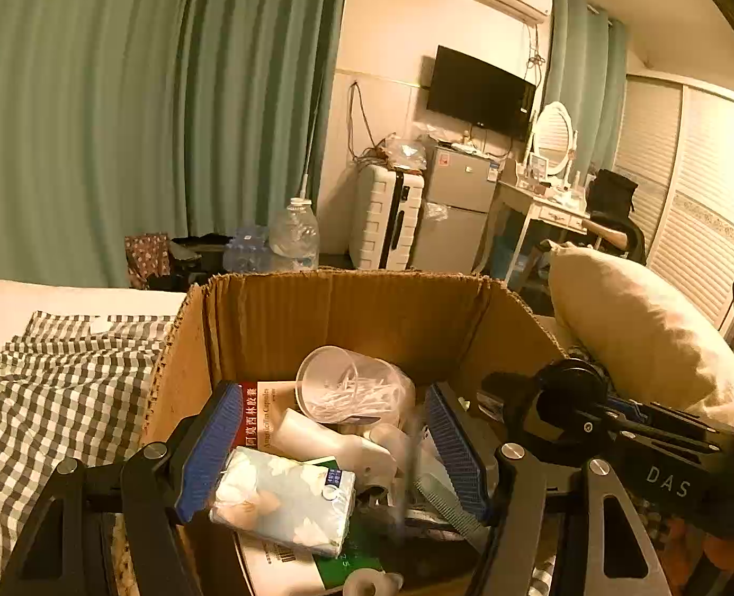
**Question:** Using depth, how far is point (486, 199) from the red-and-white medicine carton seen at (261, 419)?
**Answer:** ~1.82 m

**Question:** Estimate how far from the lens the cardboard box seen at (261, 326) is.
**Answer:** ~0.27 m

**Question:** The red-and-white medicine carton seen at (261, 419) closer than point (486, 199)?
**Answer:** yes

**Question:** Give me the depth of point (263, 126).
**Answer:** ~1.64 m

**Question:** how far away is point (168, 136) from the camera in this shot
**Answer:** ~1.39 m

